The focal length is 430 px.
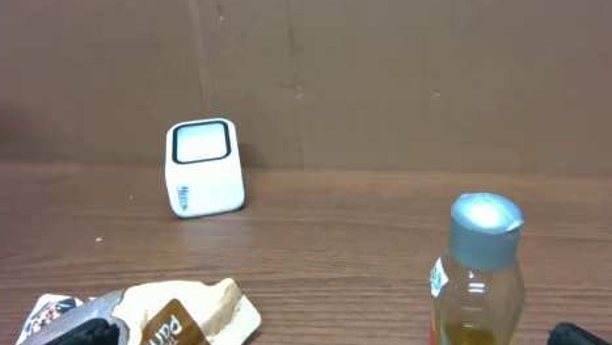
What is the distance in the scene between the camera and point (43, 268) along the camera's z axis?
468 mm

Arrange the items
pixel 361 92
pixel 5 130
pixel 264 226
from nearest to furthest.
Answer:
1. pixel 264 226
2. pixel 361 92
3. pixel 5 130

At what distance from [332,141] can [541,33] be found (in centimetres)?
30.7

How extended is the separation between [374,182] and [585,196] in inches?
10.60

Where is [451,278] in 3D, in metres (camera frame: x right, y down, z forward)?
(0.068, 0.049, 0.191)

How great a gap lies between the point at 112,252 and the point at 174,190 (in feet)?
0.316

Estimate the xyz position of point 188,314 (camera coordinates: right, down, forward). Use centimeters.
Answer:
(-8.3, 10.1, 30.6)

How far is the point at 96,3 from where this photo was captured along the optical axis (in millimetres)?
640

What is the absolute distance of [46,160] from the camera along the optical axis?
78.5 centimetres

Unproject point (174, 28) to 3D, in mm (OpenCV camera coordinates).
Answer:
(-183, -203, 624)

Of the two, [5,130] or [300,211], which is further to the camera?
[5,130]

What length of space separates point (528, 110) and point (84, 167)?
27.47 inches

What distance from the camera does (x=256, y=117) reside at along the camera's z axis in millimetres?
647

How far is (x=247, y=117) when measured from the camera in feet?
2.135

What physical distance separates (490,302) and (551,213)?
356 millimetres

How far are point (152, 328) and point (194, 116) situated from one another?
43.6 centimetres

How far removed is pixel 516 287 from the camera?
7.34 inches

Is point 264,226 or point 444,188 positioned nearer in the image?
point 264,226

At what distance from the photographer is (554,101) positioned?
0.528 meters

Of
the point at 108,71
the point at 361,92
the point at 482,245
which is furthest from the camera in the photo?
the point at 108,71

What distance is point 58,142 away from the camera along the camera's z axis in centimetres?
76.2

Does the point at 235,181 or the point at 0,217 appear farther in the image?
the point at 0,217

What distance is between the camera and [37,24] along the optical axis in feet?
2.229
